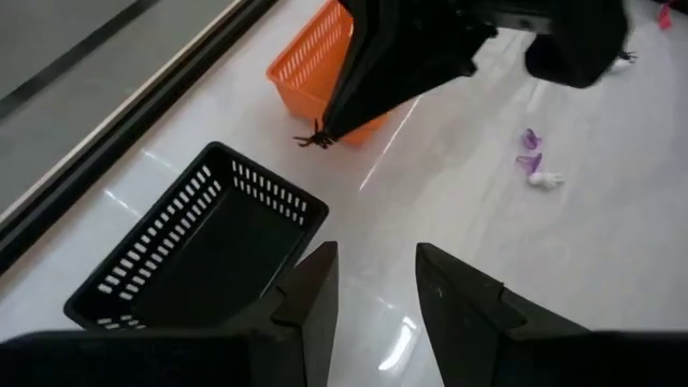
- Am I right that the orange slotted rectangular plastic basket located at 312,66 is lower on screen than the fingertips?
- no
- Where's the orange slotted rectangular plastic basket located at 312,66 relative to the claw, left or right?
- left
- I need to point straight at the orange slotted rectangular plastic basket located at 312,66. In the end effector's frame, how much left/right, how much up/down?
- left by 1.9 inches, then up by 2.4 inches
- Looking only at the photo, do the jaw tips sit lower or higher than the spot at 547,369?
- higher
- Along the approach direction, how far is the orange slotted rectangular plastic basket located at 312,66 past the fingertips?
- about 12.0 inches
